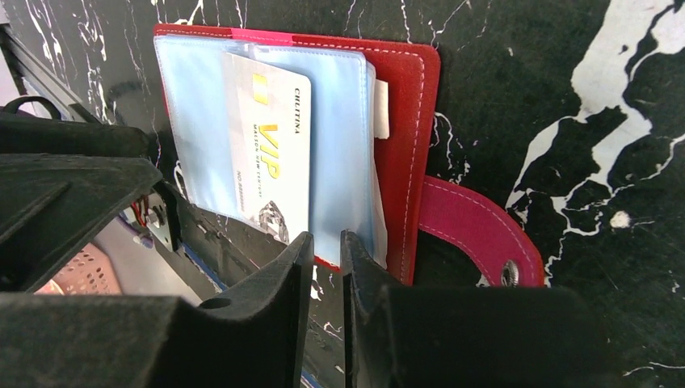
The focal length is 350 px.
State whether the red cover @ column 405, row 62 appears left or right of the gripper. Right!
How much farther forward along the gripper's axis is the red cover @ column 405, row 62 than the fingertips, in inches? 0.7 in from the fingertips.
